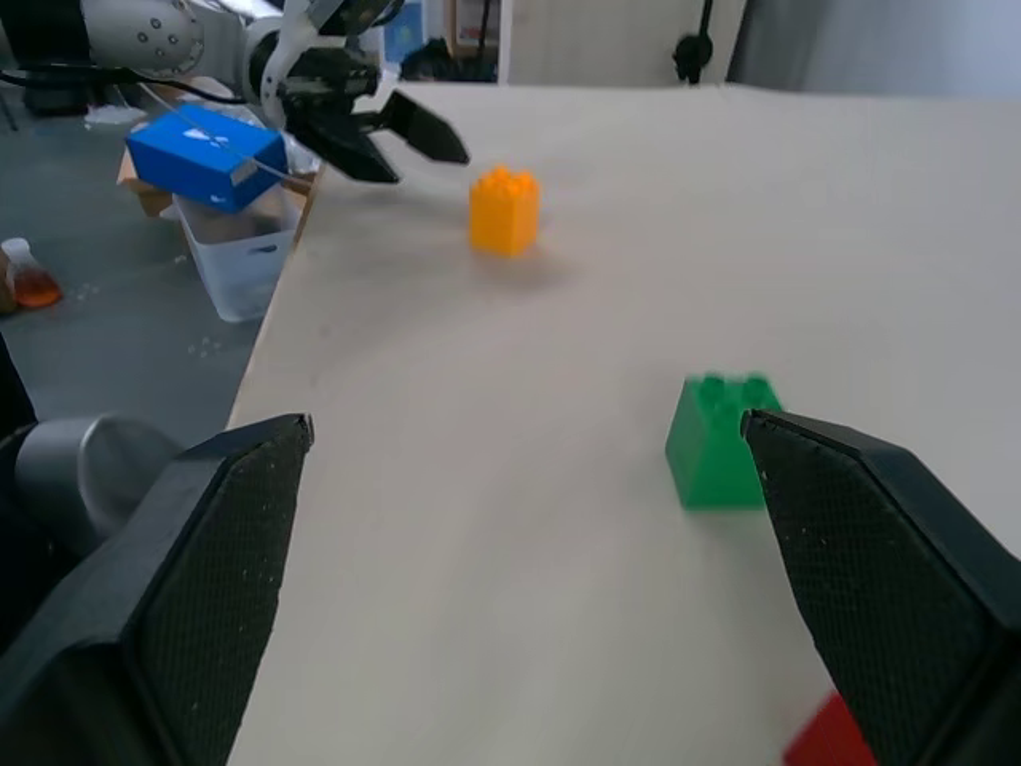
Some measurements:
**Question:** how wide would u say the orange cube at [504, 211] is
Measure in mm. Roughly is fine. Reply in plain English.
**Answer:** A grasp on the orange cube at [504, 211] requires a jaw opening of about 39 mm.

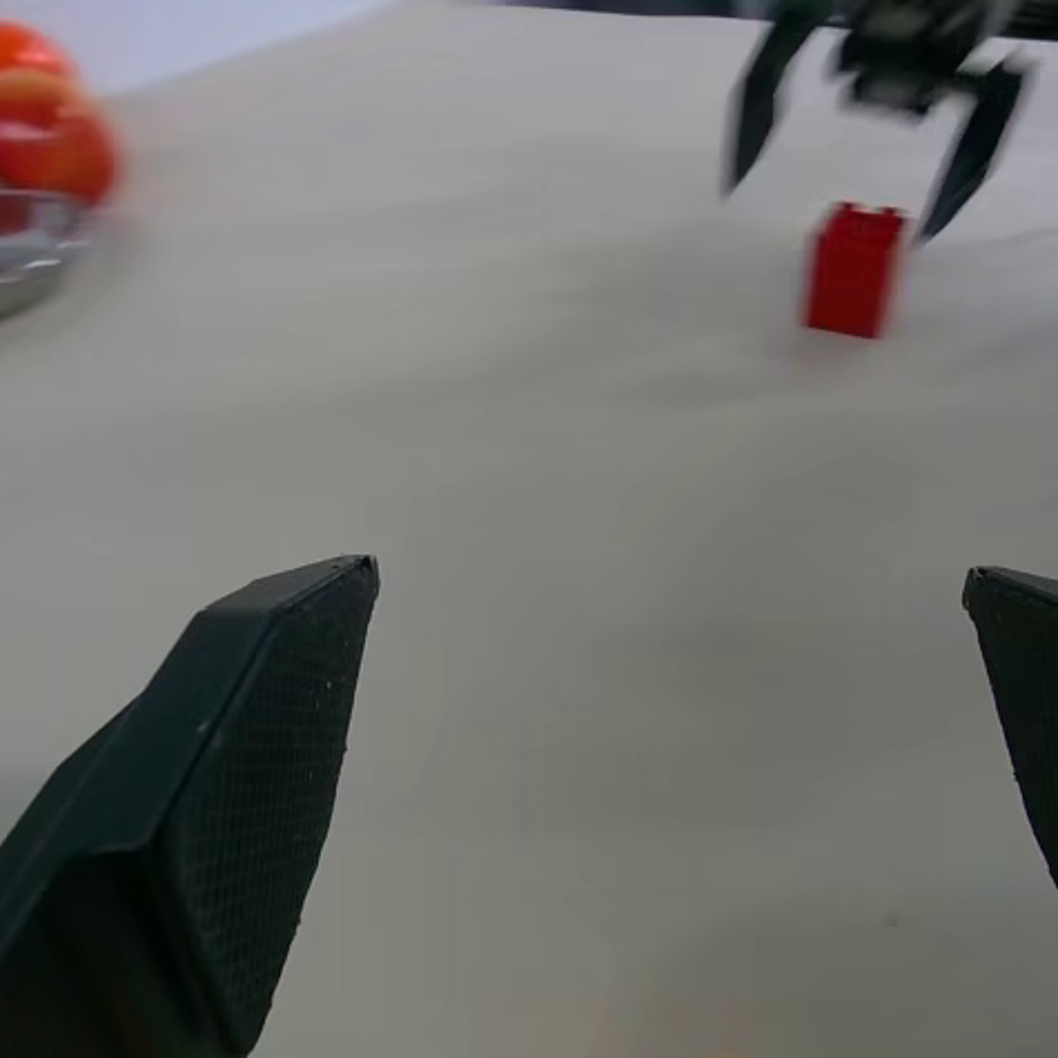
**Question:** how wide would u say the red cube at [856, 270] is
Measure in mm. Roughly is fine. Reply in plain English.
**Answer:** A grasp on the red cube at [856, 270] requires a jaw opening of about 31 mm.

